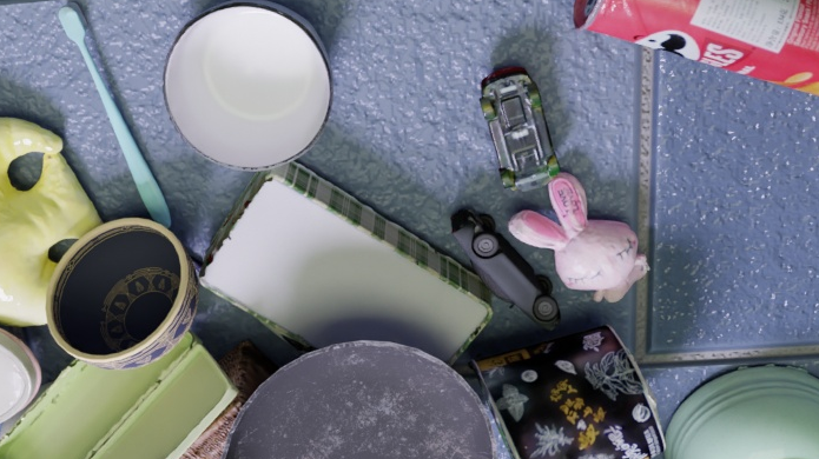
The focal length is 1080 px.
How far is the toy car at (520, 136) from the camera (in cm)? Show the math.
Edges: (500, 67), (534, 188)
Physical span ~ 8.9 cm
Span in the image = sqrt((534 - 500)**2 + (188 - 67)**2) = 126 px
Distance = focal length * physical span / span in the image = 1080 * 8.9 / 126 = 76.3 cm
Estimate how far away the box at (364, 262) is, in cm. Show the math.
Edges: (230, 212), (460, 354)
Physical span ~ 20.5 cm
Span in the image = sqrt((460 - 230)**2 + (354 - 212)**2) = 270 px
Distance = focal length * physical span / span in the image = 1080 * 20.5 / 270 = 82.0 cm
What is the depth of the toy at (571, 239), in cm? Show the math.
Edges: (547, 185), (644, 276)
Physical span ~ 9.8 cm
Span in the image = sqrt((644 - 547)**2 + (276 - 185)**2) = 133 px
Distance = focal length * physical span / span in the image = 1080 * 9.8 / 133 = 79.6 cm
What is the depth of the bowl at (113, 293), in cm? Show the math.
Edges: (47, 294), (198, 294)
Physical span ~ 11.1 cm
Span in the image = 198 - 47 = 151 px
Distance = focal length * physical span / span in the image = 1080 * 11.1 / 151 = 79.4 cm
